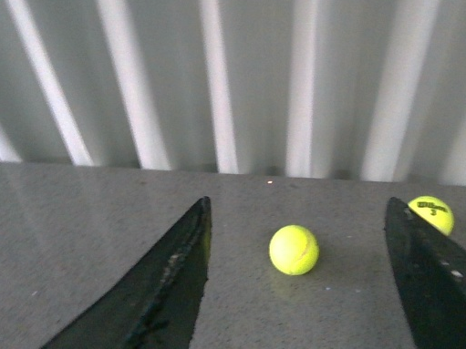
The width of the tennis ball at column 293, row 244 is 7 cm.
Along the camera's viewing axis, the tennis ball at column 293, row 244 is 48 cm out.
